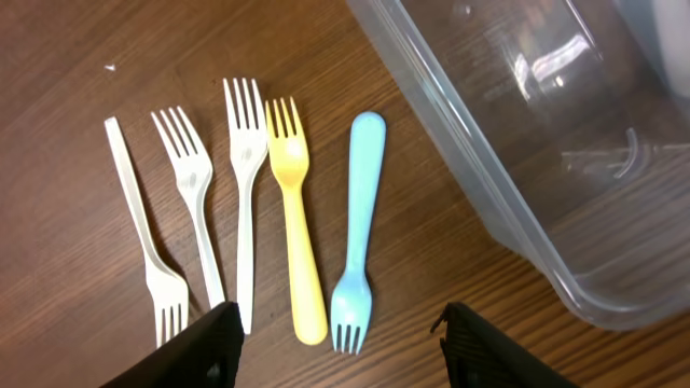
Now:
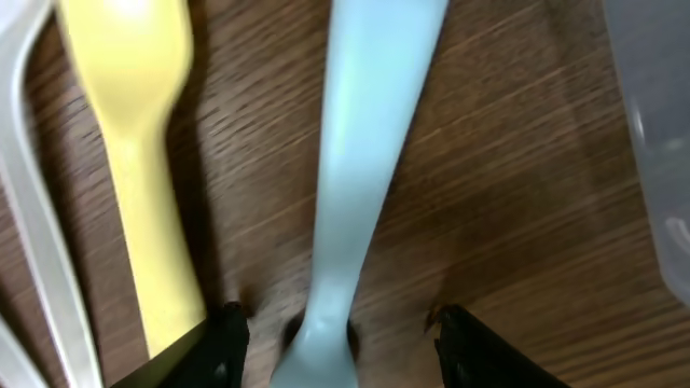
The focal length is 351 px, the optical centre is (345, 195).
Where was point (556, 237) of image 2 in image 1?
[445, 222]
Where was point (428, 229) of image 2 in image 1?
[393, 221]
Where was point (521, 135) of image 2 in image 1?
[420, 183]
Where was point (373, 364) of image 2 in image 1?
[378, 292]
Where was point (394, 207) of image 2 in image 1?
[378, 213]
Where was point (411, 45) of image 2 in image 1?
[376, 156]
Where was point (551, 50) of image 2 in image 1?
[423, 154]
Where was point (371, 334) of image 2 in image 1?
[376, 275]
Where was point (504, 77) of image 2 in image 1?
[410, 164]
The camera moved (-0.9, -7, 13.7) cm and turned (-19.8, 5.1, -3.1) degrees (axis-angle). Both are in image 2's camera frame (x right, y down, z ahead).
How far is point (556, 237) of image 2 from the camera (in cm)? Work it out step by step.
In image 1: (445, 222)
Lens distortion: small
Corrected for the turn = (445, 222) rotated by (19.8, -5.1, 3.1) degrees = (416, 104)
Shift in x = 416 - 556 = -140 px
Pixels from centre = 416 - 345 = 71 px
Depth = (focal length * move right - pixels from centre * move ahead) / shift = (351 * (-0.9) - 71 * 13.7) / (-140) = (-315.9 - 972.7) / (-140) = -1288.6 / (-140) = 9.2 cm
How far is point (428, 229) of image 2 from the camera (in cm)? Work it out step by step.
In image 1: (393, 221)
Lens distortion: small
Corrected for the turn = (393, 221) rotated by (19.8, -5.1, 3.1) degrees = (364, 99)
Shift in y = 99 - 229 = -130 px
Pixels from centre = 99 - 195 = -96 px
Depth = (focal length * move down - pixels from centre * move ahead) / shift = (351 * (-7) - (-96) * 13.7) / (-130) = (-2457 - (-1315.2)) / (-130) = -1141.8 / (-130) = 8.8 cm
